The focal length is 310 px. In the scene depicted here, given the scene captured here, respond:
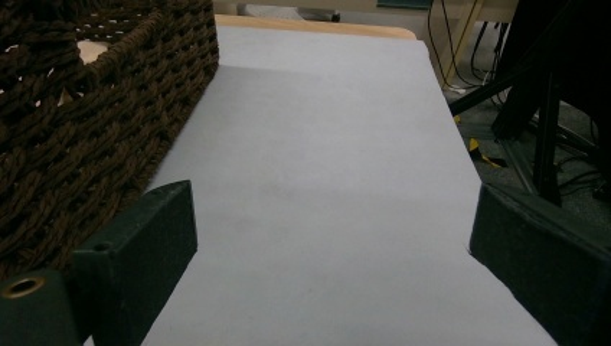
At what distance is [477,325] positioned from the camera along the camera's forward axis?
0.144 meters

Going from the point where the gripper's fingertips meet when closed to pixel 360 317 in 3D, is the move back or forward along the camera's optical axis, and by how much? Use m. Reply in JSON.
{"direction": "forward", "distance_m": 0.033}

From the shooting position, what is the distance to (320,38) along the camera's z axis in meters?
0.381

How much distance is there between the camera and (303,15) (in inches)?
64.35

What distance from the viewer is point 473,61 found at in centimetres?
152.2

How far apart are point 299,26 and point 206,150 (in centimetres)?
28.0

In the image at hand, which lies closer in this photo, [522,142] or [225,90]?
[225,90]

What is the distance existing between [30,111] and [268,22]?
1.255 ft

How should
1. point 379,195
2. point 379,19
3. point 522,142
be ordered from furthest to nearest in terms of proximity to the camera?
point 379,19 → point 522,142 → point 379,195

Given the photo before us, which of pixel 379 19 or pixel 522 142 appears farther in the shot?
pixel 379 19

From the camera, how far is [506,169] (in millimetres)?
1200

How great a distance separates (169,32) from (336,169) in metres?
0.146

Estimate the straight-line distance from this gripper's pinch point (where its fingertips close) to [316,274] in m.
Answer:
0.066

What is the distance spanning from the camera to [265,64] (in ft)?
1.075

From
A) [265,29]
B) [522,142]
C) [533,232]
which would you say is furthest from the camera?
[522,142]

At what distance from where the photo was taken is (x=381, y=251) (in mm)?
171

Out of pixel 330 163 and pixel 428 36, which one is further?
pixel 428 36

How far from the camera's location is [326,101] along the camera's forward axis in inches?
10.97

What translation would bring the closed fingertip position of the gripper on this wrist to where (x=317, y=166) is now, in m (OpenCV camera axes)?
(0.000, -0.011, 0.106)

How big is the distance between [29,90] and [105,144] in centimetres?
4.6

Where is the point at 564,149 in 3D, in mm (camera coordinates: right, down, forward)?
(1097, -99, 1315)

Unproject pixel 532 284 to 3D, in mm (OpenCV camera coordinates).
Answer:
(52, 26, 71)

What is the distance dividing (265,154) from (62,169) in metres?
0.120

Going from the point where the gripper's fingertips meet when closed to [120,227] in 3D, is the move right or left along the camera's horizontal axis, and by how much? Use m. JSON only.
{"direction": "left", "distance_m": 0.049}

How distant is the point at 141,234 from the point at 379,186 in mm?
164

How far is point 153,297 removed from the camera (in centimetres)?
7.0

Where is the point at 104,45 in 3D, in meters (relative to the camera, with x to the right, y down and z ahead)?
(-0.187, -0.119, 0.290)
